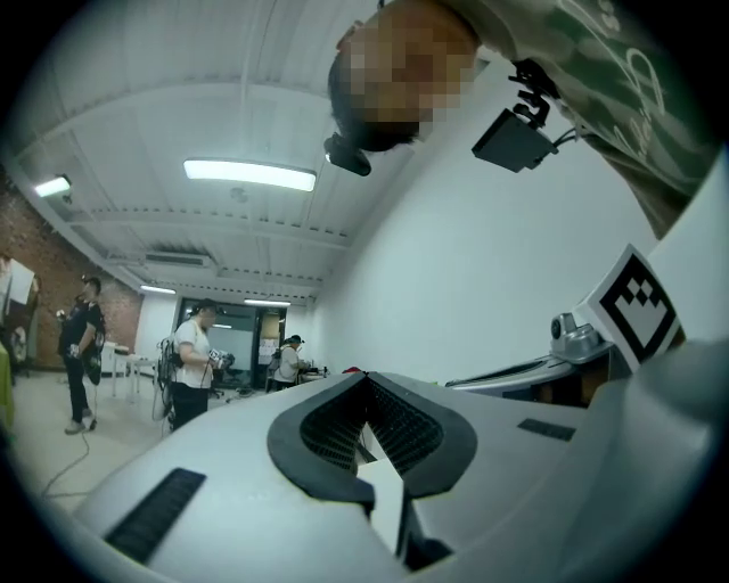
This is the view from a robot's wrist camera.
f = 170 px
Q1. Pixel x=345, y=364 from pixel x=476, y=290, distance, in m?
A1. Roughly 1.95 m.

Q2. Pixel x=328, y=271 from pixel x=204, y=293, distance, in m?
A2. Roughly 3.73 m.

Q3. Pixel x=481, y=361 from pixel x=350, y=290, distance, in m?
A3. Roughly 1.93 m.

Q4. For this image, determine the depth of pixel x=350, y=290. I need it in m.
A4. Roughly 2.43 m.

